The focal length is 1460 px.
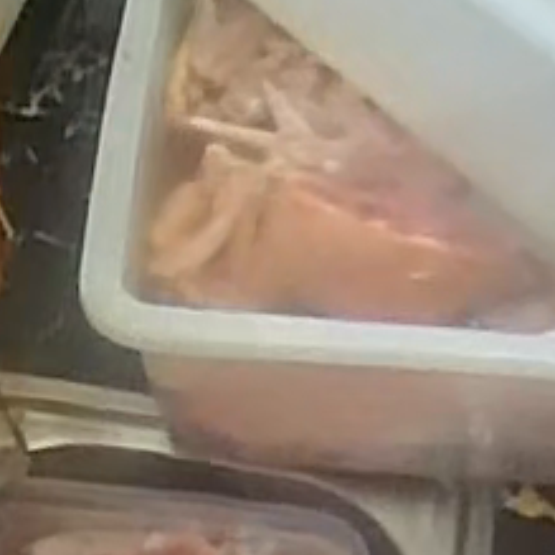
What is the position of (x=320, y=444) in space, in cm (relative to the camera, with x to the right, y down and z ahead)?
(2.3, 8.8, 77.0)

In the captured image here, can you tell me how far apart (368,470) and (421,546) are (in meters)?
0.049

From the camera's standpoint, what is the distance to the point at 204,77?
2.741ft

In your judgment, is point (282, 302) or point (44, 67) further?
point (44, 67)

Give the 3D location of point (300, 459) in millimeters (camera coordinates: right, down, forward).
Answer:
(12, 100, 801)

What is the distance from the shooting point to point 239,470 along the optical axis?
2.674 feet

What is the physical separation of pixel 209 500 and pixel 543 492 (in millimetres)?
181

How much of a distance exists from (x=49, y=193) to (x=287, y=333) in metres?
0.336

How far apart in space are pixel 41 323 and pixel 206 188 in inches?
6.55

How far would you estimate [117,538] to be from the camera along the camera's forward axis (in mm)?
794

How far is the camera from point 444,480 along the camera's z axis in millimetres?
792

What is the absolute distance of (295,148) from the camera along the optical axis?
2.586 feet

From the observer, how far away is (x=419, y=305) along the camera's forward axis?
2.383ft

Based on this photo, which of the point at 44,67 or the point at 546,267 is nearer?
the point at 546,267

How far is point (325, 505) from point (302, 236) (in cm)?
17.1

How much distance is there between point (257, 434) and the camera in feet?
2.520

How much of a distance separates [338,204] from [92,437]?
0.670 ft

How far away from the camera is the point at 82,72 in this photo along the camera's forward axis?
40.41 inches

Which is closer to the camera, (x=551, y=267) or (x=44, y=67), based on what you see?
(x=551, y=267)

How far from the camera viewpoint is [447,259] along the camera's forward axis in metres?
0.721

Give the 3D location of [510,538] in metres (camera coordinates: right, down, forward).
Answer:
(0.124, 0.139, 0.782)
